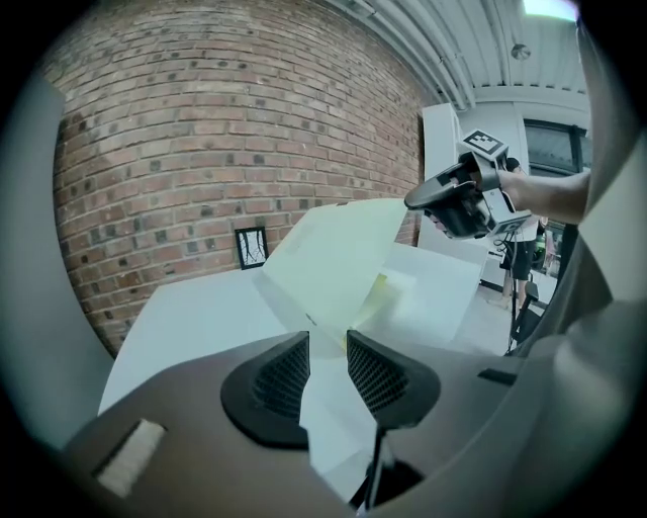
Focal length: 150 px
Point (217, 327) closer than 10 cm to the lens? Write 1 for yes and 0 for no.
0

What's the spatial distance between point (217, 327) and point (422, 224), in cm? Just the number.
153.0

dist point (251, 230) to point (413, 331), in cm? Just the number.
58.7

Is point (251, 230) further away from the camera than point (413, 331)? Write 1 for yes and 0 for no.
1

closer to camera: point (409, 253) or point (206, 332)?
point (206, 332)

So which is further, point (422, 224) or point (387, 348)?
point (422, 224)

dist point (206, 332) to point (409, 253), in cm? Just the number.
85.4

